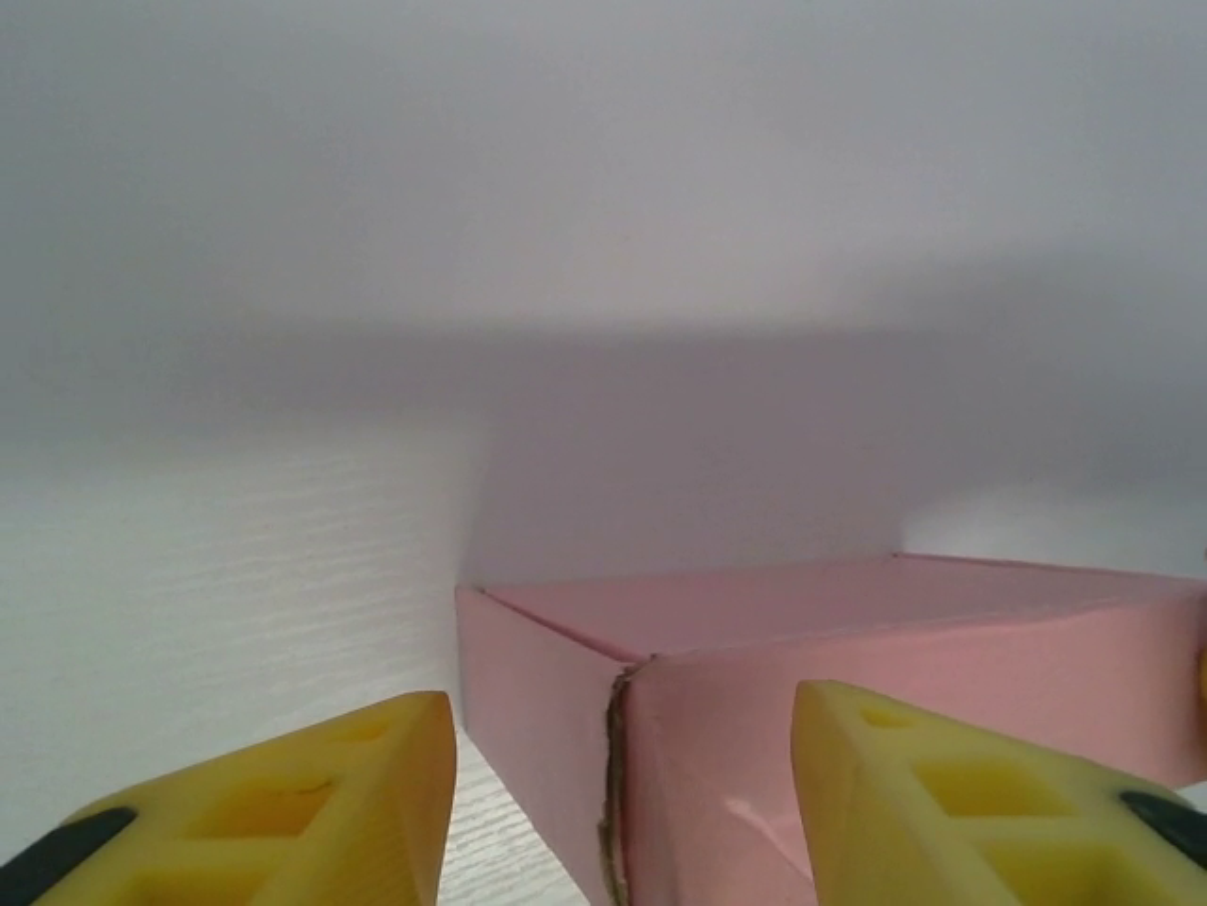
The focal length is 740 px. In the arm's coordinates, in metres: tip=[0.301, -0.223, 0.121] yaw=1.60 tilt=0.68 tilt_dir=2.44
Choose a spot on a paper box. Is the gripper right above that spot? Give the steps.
Paper box: at (630, 699)
Where the gripper would land: (415, 601)
Gap right in the image ≈ 0.009 m
Gap up in the image ≈ -0.001 m
Image right, in the arm's axes = (cos(yaw), sin(yaw)) = (cos(1.60), sin(1.60)) = (-0.029, 1.000)
Image up, in the arm's axes = (-sin(yaw), cos(yaw)) = (-1.000, -0.029)
Move = gap right × image right + gap up × image up = 0.009 × (-0.029, 1.000) + (-0.001) × (-1.000, -0.029) = (0.001, 0.009) m
Target = tip + move = (0.301, -0.223) + (0.001, 0.009) = (0.302, -0.214) m
Distance to move = √(0.001² + 0.009²) = 0.009 m
Lined up (within 0.02 m)? 0.009 < 0.02, so yes
